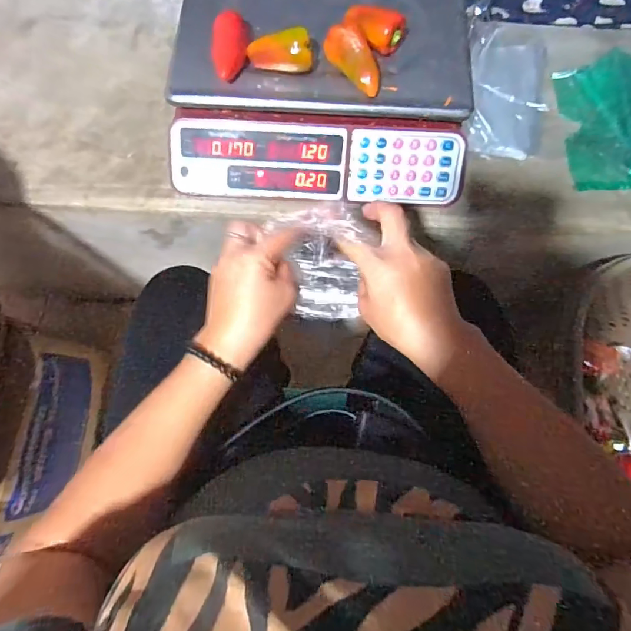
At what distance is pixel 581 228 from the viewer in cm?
57.9

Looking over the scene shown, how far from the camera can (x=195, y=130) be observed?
49.5 centimetres

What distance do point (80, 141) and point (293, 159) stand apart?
0.297 meters

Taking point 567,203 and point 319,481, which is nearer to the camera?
point 319,481

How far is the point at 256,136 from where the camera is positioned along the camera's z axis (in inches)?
19.74

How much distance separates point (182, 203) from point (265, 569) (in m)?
0.456

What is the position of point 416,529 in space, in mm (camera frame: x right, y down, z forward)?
(53, 111, 257)

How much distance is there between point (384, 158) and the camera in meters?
0.507

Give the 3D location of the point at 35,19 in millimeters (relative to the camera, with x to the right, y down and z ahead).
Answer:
(-414, -440, 598)

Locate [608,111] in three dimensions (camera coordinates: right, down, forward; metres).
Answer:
(0.380, -0.269, 0.569)

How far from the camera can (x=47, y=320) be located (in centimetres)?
79.5

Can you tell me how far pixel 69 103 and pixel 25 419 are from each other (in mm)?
457

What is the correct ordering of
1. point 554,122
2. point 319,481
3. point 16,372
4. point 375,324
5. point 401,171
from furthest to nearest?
point 16,372 → point 554,122 → point 401,171 → point 375,324 → point 319,481

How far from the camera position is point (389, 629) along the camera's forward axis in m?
0.194

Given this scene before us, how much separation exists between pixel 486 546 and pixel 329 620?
0.092m

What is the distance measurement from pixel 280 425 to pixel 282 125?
1.085 feet

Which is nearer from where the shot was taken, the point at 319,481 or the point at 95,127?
the point at 319,481

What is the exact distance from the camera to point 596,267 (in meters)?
0.598

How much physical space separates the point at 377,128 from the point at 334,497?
387mm

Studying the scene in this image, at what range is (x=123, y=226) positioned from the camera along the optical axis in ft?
2.010

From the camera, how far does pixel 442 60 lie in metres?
0.488

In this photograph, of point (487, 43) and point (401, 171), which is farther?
point (487, 43)

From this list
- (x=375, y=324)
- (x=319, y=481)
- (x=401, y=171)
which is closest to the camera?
(x=319, y=481)
